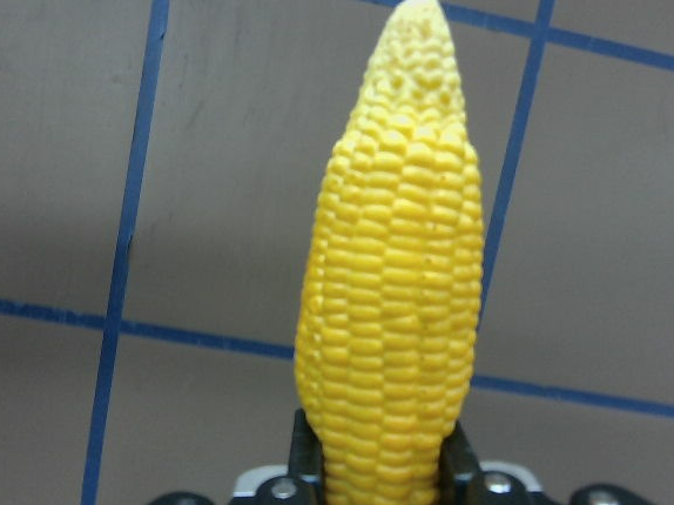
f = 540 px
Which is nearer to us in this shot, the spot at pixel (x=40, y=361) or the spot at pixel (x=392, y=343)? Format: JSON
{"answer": "spot at pixel (x=392, y=343)"}
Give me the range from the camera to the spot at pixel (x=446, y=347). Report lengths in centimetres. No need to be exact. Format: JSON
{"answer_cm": 13}
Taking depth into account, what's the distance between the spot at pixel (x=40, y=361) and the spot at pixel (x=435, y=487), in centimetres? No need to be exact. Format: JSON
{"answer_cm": 31}
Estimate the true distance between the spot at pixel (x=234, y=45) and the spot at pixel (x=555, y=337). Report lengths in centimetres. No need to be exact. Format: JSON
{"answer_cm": 29}
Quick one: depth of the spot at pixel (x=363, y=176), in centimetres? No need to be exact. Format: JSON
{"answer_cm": 12}
